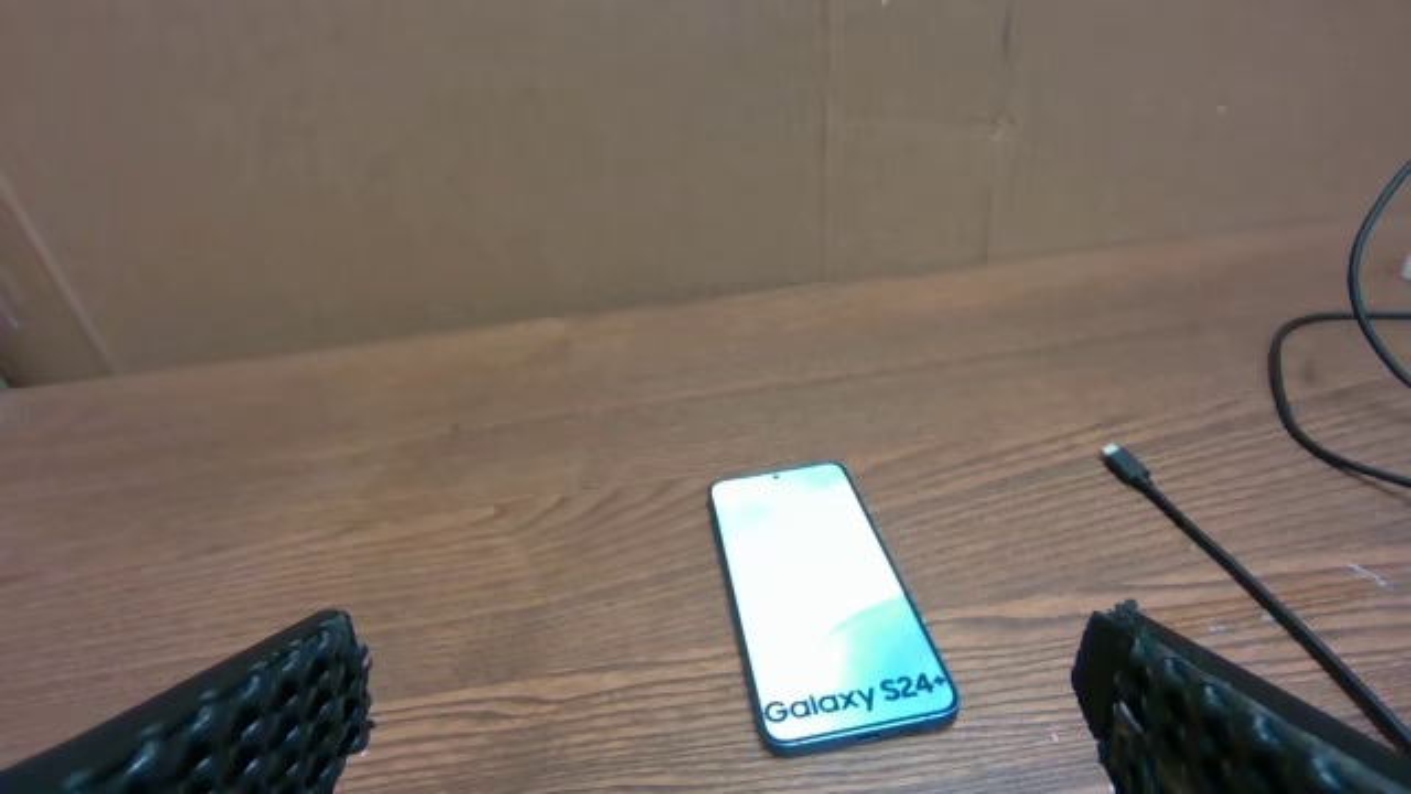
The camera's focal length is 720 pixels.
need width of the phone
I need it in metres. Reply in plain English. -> Just about 0.073 metres.
